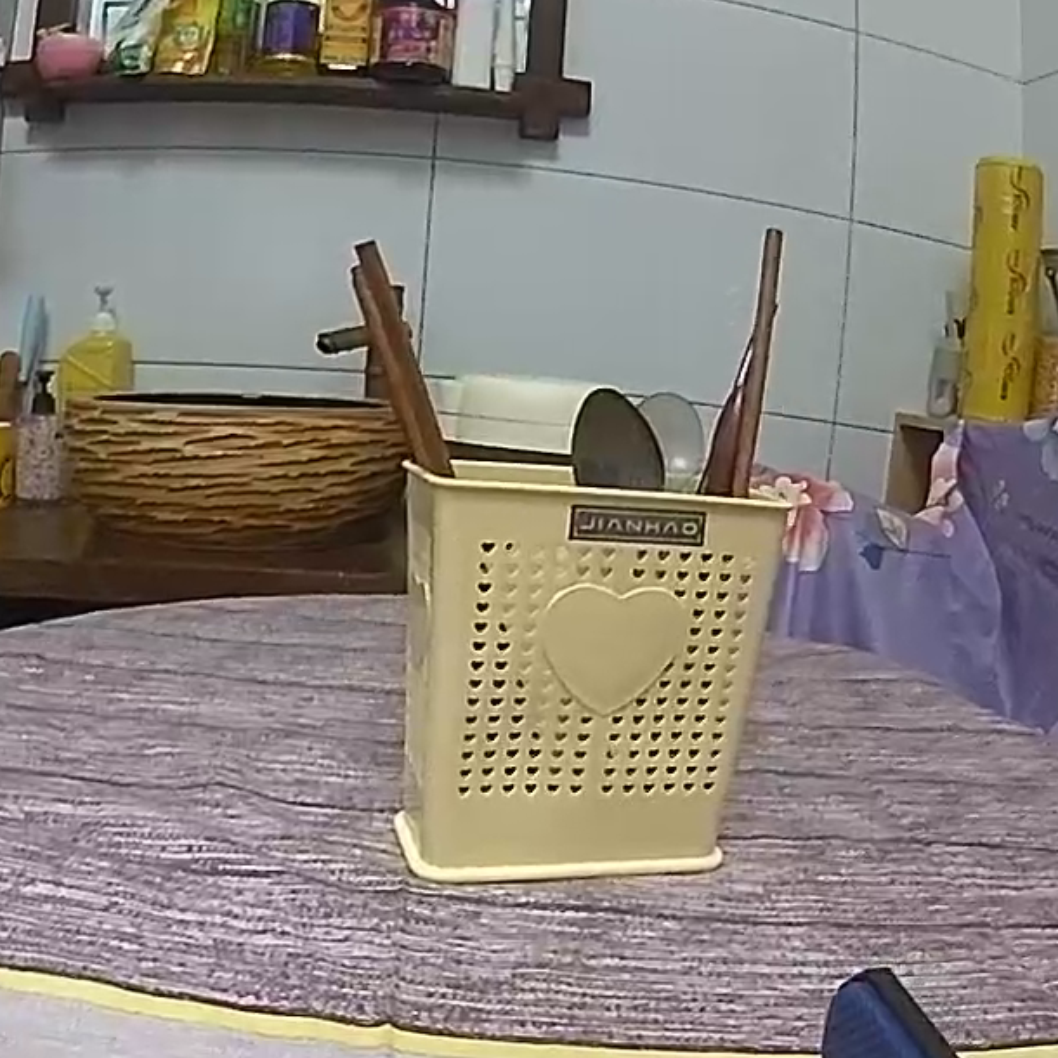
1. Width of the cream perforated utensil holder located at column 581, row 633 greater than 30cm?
No
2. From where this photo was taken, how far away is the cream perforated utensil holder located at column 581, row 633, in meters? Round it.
0.38m
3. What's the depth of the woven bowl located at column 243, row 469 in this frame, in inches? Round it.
38in
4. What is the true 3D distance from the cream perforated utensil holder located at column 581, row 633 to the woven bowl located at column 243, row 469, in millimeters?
652mm
